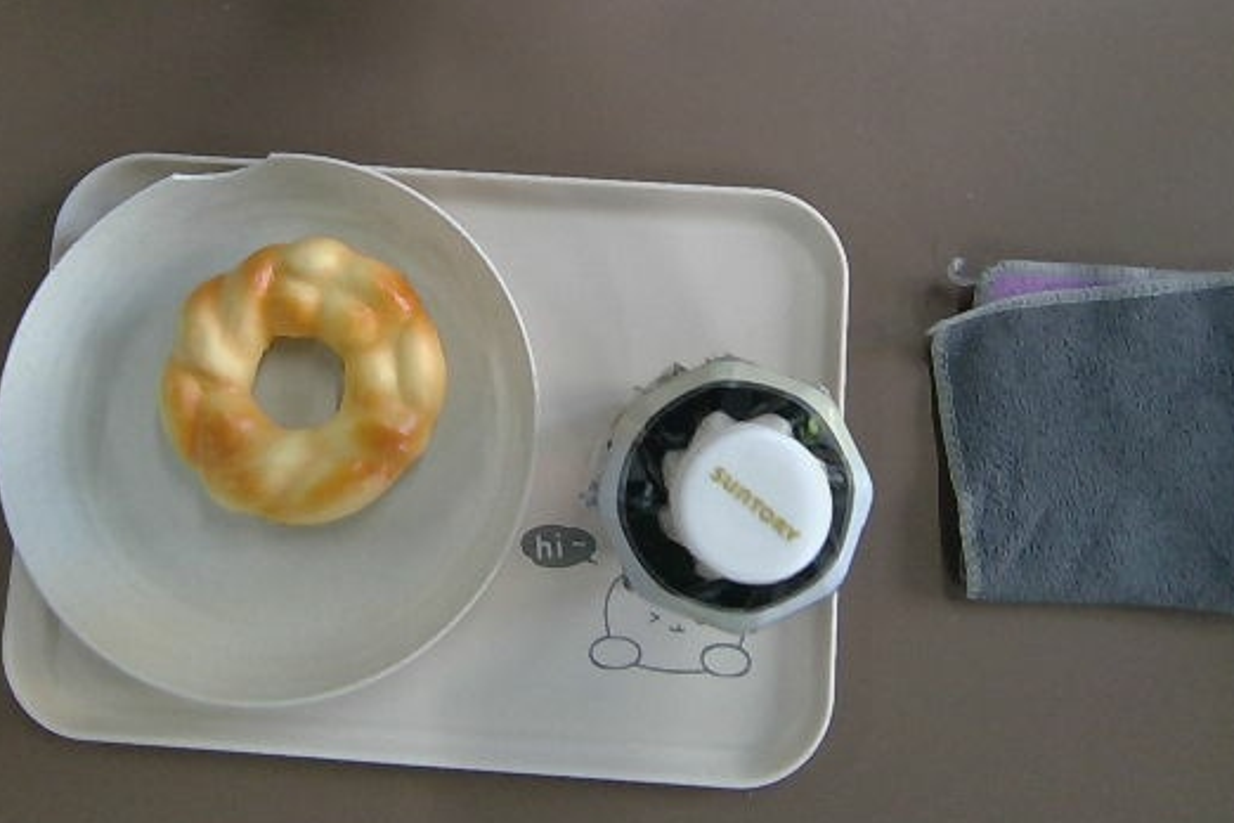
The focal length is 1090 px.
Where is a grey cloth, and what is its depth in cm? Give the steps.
Location: (1112, 398)
Endpoints: (1116, 268), (1116, 604)
Size in the image = 604 - 268 = 336 px
Actual size ~ 12.3 cm
Distance from the camera = focal length * actual size / size in the image = 1090 * 12.3 / 336 = 39.9 cm
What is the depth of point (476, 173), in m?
0.426
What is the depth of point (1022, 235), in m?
0.425
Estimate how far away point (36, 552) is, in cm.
39.4
